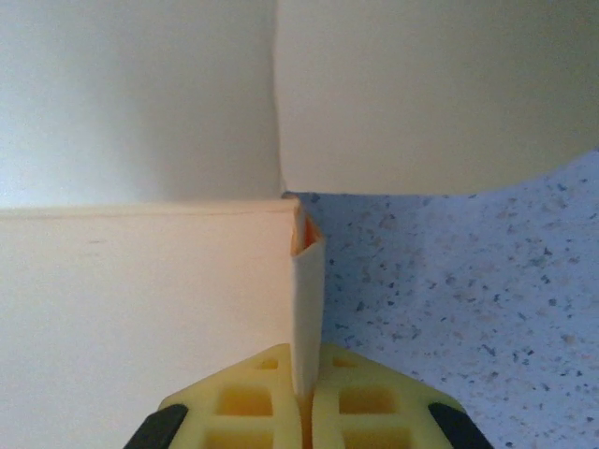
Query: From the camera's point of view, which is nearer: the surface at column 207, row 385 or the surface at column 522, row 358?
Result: That's the surface at column 207, row 385.
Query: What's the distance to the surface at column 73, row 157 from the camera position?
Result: I'd estimate 10.3 cm.
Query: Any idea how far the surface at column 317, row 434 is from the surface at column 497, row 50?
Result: About 9.3 cm.
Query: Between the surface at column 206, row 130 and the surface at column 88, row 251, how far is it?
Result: Estimated: 5.2 cm.
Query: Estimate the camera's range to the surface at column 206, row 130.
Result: 9.8 cm or so.
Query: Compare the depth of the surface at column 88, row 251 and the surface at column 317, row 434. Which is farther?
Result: The surface at column 88, row 251 is deeper.
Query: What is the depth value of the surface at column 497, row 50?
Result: Its depth is about 8.8 cm.
